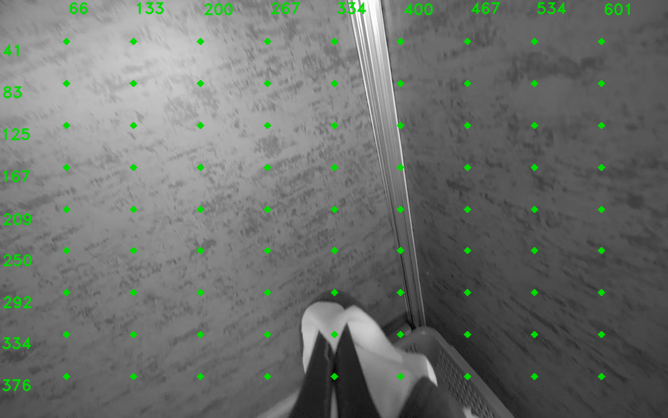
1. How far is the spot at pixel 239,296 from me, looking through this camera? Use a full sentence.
The distance from the camera to the spot at pixel 239,296 comes out to 435 mm.
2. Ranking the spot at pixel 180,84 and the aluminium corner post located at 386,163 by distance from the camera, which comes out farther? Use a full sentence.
Between the aluminium corner post located at 386,163 and the spot at pixel 180,84, the one that lies farther from the camera is the aluminium corner post located at 386,163.
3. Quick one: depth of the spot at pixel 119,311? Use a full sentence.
From the lens, the spot at pixel 119,311 is about 363 mm away.
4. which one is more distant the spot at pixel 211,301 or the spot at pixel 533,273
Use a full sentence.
Between the spot at pixel 211,301 and the spot at pixel 533,273, the object deeper in the scene is the spot at pixel 211,301.
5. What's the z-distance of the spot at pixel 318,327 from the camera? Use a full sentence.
The distance from the camera to the spot at pixel 318,327 is 90 mm.
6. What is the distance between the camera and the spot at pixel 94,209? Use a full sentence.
The distance from the camera to the spot at pixel 94,209 comes out to 307 mm.
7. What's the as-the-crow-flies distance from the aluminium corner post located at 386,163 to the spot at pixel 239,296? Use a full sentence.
The vector from the aluminium corner post located at 386,163 to the spot at pixel 239,296 has a length of 362 mm.
